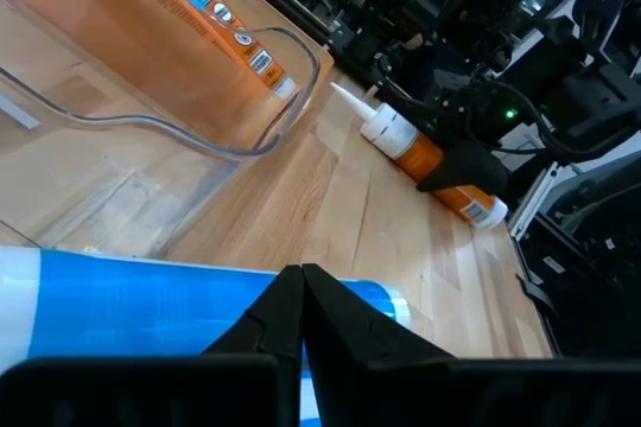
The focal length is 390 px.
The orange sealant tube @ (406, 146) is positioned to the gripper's right.
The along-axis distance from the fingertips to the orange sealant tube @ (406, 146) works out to 41.5 cm.
